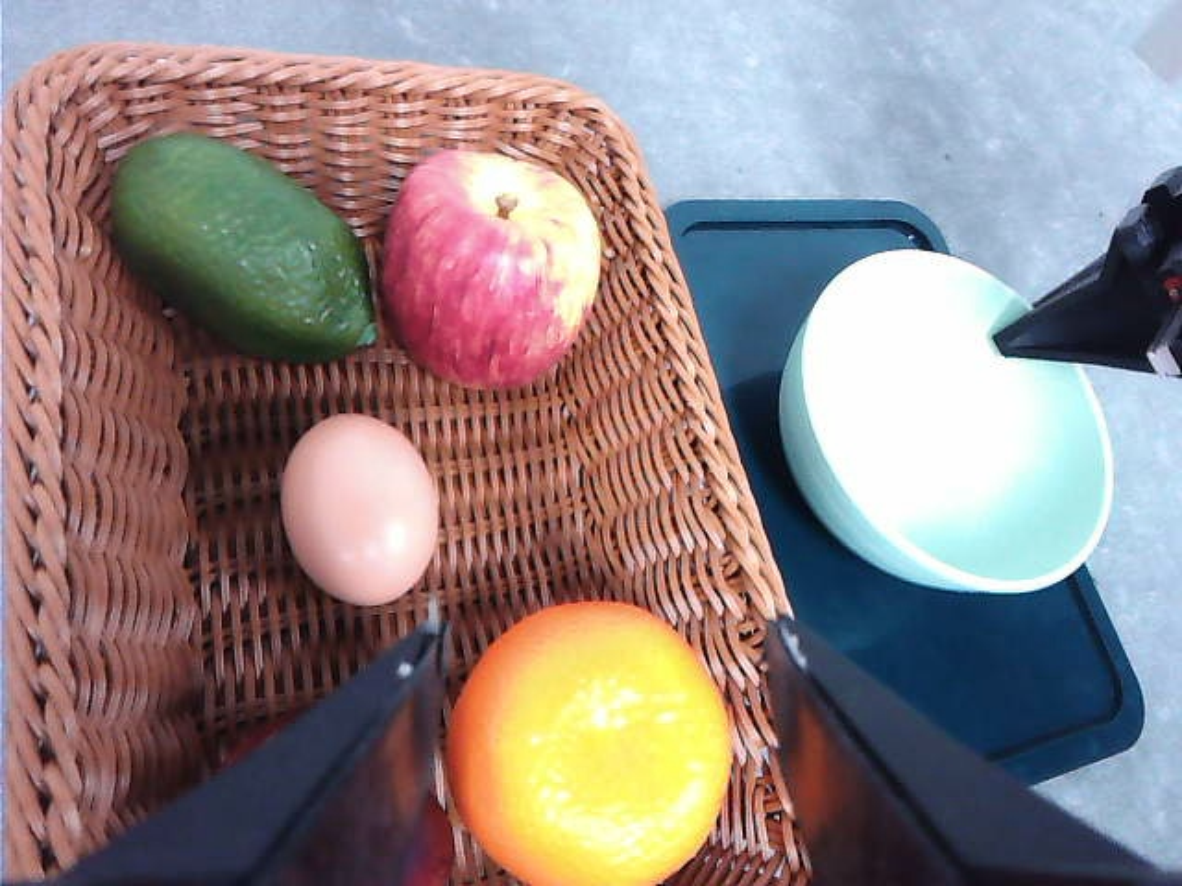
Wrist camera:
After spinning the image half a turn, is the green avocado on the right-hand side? yes
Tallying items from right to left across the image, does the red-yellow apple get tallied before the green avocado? yes
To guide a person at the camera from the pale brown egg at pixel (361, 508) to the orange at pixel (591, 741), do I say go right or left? right
